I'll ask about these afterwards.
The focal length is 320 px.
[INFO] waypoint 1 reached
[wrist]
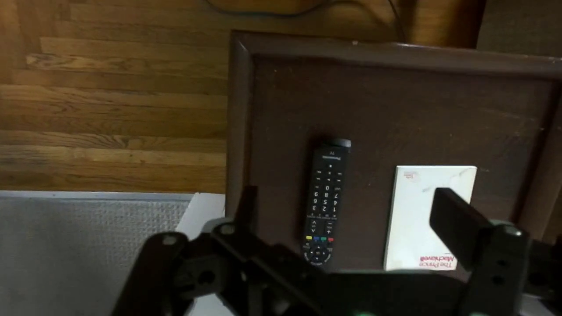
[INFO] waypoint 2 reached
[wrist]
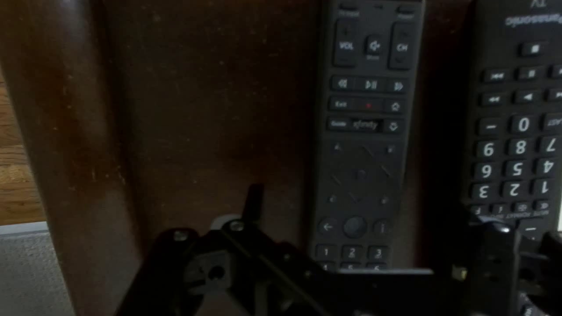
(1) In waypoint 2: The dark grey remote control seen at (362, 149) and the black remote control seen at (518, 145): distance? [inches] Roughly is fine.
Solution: 3
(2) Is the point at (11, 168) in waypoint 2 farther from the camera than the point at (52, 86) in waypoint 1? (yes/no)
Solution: No
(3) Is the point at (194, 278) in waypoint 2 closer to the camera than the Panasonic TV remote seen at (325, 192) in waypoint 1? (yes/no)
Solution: Yes
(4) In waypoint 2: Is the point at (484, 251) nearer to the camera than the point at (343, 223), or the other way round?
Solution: point at (484, 251)
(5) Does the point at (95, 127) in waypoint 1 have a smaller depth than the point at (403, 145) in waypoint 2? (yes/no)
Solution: No
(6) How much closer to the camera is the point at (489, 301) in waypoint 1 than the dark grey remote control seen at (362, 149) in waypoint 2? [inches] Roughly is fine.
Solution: 3
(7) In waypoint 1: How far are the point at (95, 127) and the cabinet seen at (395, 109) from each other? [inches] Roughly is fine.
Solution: 42
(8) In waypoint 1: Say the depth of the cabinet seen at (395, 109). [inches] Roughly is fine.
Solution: 18
